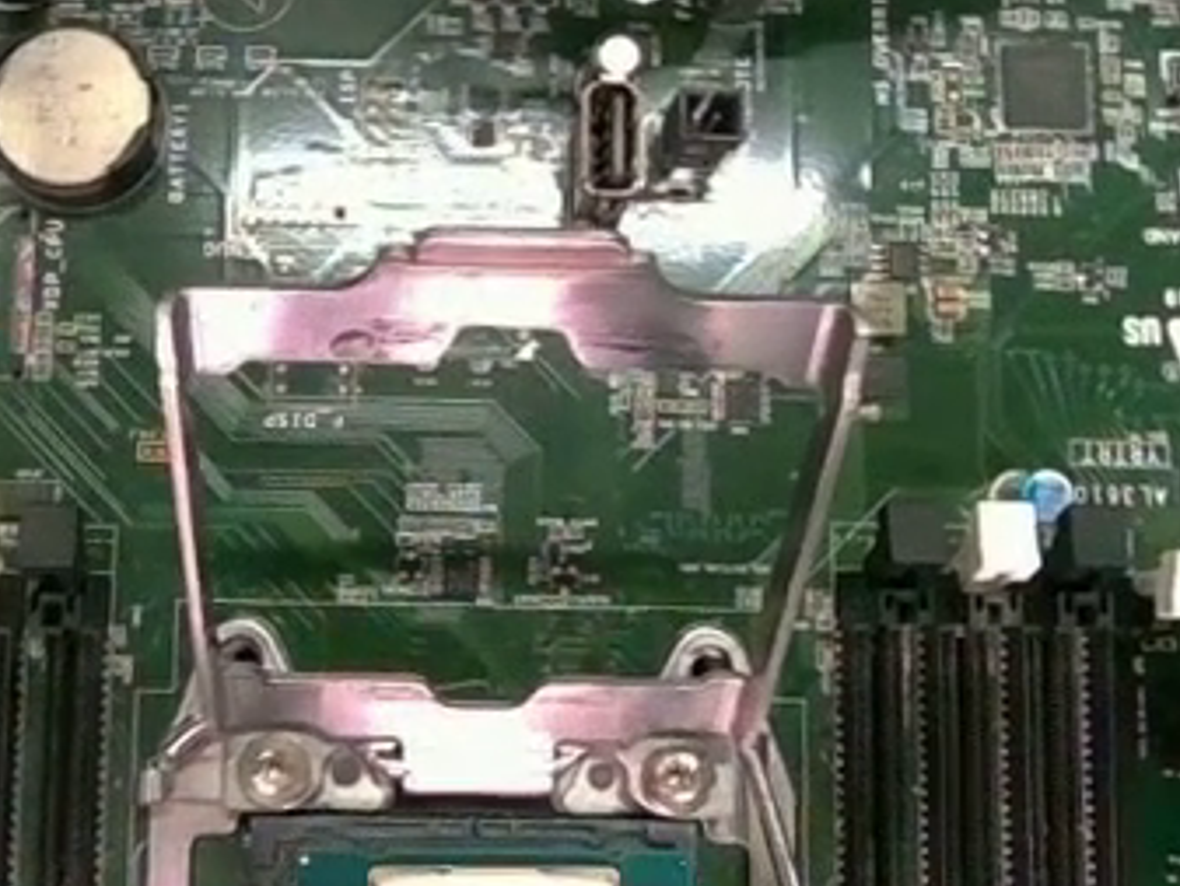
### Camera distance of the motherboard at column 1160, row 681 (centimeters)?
About 15.5 centimeters.

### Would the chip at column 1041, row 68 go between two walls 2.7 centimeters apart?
Yes.

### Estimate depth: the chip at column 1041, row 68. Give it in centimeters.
About 17.7 centimeters.

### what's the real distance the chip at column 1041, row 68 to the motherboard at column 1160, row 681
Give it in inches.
About 3.1 inches.

